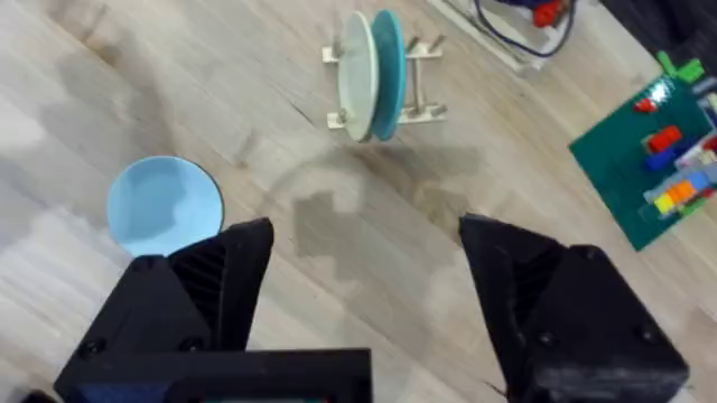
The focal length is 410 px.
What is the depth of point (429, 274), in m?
0.474
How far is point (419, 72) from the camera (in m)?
0.444
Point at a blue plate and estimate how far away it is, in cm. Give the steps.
Position in the image: (165, 208)
Endpoints: (108, 225), (213, 182)
Size in the image = sqrt((213 - 108)**2 + (225 - 182)**2) = 113 px
Actual size ~ 11.5 cm
Distance from the camera = focal length * actual size / size in the image = 410 * 11.5 / 113 = 41.7 cm
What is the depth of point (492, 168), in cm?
47.0
